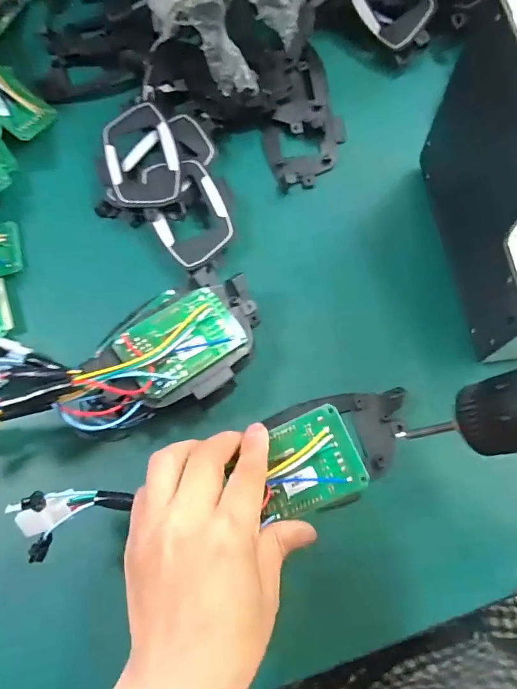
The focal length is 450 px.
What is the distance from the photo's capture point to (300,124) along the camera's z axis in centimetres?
40.1

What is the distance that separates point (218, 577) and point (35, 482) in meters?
0.18

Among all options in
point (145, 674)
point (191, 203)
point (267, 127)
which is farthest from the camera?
point (267, 127)

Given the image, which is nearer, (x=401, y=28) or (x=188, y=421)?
(x=188, y=421)

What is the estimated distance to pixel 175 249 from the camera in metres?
0.36

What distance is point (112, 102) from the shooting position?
0.43 m

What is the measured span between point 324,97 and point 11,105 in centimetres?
28.0

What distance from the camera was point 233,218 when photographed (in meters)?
0.37

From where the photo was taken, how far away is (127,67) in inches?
17.22

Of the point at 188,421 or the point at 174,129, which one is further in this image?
the point at 174,129

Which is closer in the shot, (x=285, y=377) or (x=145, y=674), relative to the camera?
(x=145, y=674)

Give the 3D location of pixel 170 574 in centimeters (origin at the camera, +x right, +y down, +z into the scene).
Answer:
(-3.9, 10.0, 19.8)

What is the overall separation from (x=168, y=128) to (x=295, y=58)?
13.9 cm

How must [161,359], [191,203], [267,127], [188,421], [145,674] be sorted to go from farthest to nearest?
1. [267,127]
2. [191,203]
3. [188,421]
4. [161,359]
5. [145,674]

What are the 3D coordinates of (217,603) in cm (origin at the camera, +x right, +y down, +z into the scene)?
(-1.7, 10.9, 19.0)

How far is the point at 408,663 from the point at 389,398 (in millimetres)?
212

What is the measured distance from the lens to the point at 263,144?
39.9 cm

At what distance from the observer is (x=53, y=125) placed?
417mm

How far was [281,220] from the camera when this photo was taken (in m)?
0.37

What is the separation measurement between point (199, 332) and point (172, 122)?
0.20 metres

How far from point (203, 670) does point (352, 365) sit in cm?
21.1

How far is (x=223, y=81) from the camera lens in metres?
0.36

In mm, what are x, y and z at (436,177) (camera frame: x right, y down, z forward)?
(139, -131, 355)
